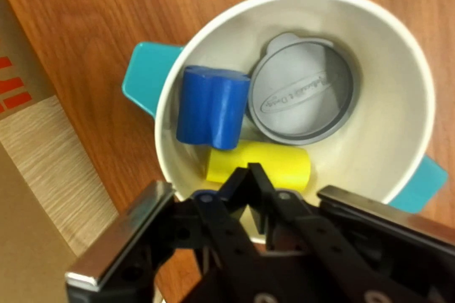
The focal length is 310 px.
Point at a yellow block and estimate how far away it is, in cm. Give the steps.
Location: (283, 165)
Edge pixels: (207, 158), (310, 170)
Size in pixels = sqrt((310 - 207)^2 + (170 - 158)^2) = 104 px
Real size ≈ 6.3 cm
Depth = focal length * real size / size in pixels = 310 * 6.3 / 104 = 18.8 cm
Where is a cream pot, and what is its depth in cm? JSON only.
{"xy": [423, 97], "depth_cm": 13.6}
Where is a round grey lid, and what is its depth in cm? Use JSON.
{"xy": [301, 92], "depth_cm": 19.4}
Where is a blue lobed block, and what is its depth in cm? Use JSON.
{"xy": [212, 107], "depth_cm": 16.0}
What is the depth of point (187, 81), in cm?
16.1
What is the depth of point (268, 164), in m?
0.187
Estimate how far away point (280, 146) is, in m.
0.196
